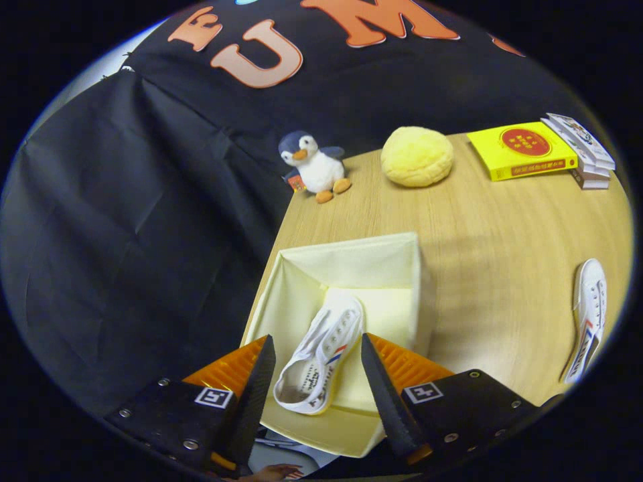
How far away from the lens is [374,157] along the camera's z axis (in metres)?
0.58

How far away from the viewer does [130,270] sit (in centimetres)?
52.8

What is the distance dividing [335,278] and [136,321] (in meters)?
0.72

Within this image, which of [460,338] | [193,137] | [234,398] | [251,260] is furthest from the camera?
[251,260]

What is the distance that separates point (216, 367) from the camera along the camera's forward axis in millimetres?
92

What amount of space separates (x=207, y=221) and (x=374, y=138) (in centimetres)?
73.7

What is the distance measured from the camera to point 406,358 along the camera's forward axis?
104 mm

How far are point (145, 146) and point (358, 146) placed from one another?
0.83 meters

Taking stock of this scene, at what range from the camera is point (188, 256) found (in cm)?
73.5

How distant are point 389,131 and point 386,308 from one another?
2.020 feet

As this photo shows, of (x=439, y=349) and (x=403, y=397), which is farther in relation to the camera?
(x=439, y=349)

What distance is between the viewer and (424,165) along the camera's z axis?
1.218 feet

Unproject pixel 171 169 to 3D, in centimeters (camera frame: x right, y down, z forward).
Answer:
(-59.6, -34.2, 69.0)

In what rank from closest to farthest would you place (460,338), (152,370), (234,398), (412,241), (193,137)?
1. (234,398)
2. (412,241)
3. (460,338)
4. (152,370)
5. (193,137)

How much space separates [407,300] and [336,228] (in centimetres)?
27.1

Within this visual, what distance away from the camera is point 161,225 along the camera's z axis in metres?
0.65

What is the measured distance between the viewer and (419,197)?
428 mm

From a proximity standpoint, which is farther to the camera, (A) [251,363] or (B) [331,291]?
(B) [331,291]

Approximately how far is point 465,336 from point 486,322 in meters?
0.04

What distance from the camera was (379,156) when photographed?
57.0 cm

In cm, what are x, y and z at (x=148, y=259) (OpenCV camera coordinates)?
(-60.6, 6.7, 59.4)

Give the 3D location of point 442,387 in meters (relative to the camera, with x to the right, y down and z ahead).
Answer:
(0.054, 0.072, 0.063)
